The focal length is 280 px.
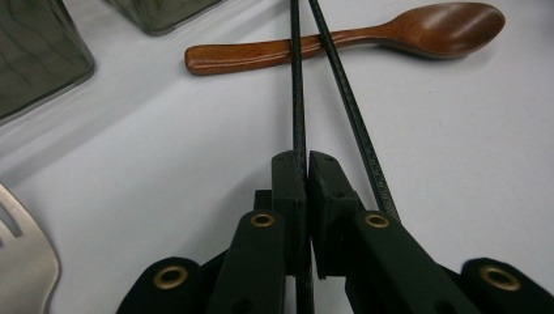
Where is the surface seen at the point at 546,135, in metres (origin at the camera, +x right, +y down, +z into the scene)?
(0.143, -0.012, 0.150)

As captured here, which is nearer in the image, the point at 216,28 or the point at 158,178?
the point at 158,178

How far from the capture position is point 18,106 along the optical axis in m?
0.12

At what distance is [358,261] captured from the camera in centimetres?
6.8

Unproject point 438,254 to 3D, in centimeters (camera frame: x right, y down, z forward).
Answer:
(6.5, 3.9, 11.4)

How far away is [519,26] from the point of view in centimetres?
19.4

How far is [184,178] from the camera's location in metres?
0.12

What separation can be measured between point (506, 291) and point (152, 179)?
116 millimetres

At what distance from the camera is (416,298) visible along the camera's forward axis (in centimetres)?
4.8

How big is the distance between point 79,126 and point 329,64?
125 mm

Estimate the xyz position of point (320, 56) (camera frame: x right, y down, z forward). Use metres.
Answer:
(0.025, -0.057, 0.162)

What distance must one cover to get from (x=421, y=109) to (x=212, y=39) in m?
0.12

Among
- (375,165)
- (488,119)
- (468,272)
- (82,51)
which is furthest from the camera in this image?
(488,119)

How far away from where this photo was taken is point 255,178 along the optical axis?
12.3 cm

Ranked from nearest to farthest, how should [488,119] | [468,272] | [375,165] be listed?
[468,272], [375,165], [488,119]

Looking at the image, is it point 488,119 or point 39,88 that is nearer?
point 39,88

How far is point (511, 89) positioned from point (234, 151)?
16.4 cm

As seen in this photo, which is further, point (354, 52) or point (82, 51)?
point (354, 52)

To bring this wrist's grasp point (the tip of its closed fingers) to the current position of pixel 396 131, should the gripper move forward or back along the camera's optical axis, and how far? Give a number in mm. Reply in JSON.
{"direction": "forward", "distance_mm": 28}

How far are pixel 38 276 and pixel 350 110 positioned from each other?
0.14m

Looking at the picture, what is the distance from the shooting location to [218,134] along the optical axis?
13.2 cm

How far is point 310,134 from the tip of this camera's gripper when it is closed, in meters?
0.03

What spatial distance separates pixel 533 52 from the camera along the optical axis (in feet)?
0.60

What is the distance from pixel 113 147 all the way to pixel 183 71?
5.3 centimetres

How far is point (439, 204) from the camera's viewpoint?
12.4cm

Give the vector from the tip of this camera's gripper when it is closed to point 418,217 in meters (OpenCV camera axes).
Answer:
(0.051, 0.018, 0.007)

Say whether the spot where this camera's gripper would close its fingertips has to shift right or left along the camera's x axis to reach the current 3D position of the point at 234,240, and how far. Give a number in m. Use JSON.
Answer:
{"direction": "left", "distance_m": 0.019}
